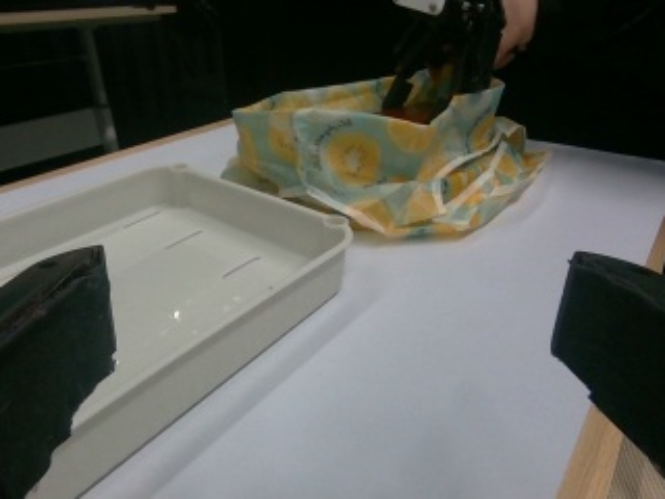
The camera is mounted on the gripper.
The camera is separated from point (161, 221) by 367 millimetres.
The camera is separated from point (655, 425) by 72 millimetres.
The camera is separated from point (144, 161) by 507 millimetres.
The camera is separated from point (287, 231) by 318 millimetres.
